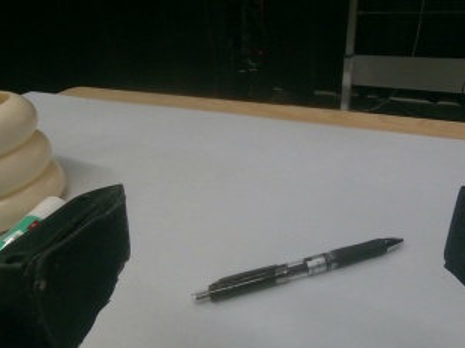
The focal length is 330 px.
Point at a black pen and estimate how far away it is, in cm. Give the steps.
Pixel: (263, 278)
Edge pixels: (192, 297), (402, 239)
Span in the image = √((402 − 192)² + (297 − 239)²) = 218 px
True span ≈ 14.8 cm
Depth = focal length × true span / span in the image = 330 × 14.8 / 218 = 22.4 cm
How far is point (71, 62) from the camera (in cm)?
146.8
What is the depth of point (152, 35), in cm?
149.6
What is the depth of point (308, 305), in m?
0.199
